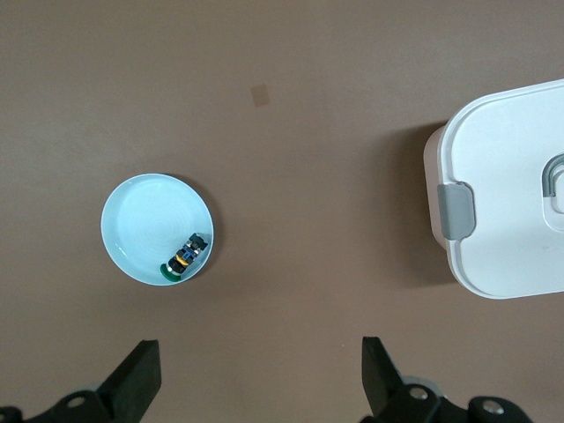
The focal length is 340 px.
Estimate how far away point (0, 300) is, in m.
0.61
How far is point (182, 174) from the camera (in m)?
0.55
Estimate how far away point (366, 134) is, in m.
0.53
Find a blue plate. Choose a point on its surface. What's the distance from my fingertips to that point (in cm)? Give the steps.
Where the fingertips would meet: pixel (263, 344), depth ≈ 16.4 cm
Blue plate: pixel (153, 211), depth ≈ 56.4 cm
Ahead = object depth - fingertip depth = 56.4 - 16.4 = 40.0 cm
Right of the fingertips ≈ -20.7 cm
Down from the fingertips ≈ -6.8 cm
Straight-line distance = √(ahead² + right² + down²) = √(40.0² + (-20.7)² + (-6.8)²) = 45.5 cm
